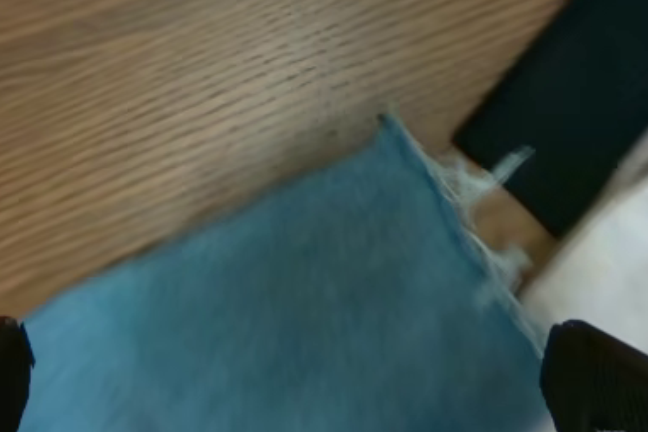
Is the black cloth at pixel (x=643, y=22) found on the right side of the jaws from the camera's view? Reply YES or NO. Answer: YES
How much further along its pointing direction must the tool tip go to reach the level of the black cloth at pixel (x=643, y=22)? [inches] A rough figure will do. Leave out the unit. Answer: 5
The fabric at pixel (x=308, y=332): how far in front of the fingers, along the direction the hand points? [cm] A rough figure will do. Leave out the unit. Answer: 10
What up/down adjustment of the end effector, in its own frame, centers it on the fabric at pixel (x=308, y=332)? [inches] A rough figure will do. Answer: 3 down
